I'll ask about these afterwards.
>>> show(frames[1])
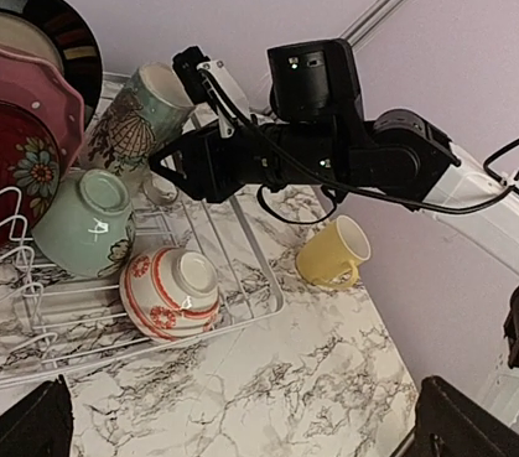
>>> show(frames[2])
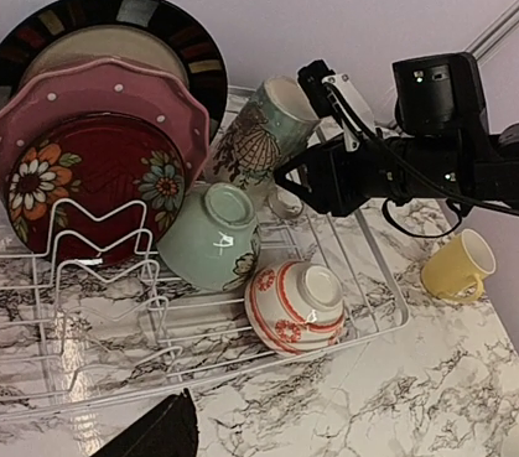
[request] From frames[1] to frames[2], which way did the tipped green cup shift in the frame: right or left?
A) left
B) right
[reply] B) right
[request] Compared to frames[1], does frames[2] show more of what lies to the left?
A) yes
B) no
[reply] A) yes
